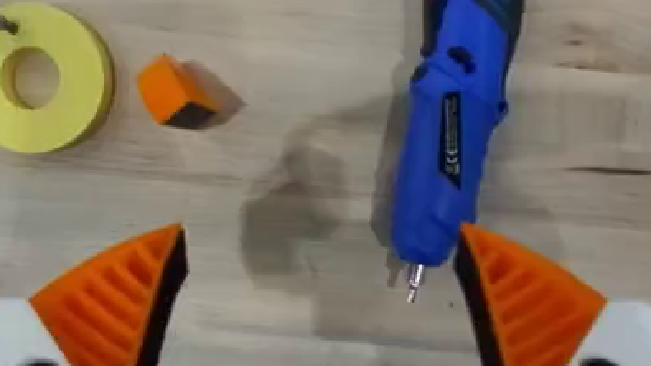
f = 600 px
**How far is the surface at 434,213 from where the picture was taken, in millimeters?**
around 335 millimeters

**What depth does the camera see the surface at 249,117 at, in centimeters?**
around 37.3 centimeters

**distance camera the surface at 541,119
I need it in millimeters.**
around 375 millimeters

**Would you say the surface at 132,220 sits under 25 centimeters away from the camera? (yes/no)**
no

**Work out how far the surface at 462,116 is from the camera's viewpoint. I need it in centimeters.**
around 33.1 centimeters

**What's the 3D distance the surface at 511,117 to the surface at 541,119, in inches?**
around 0.7 inches

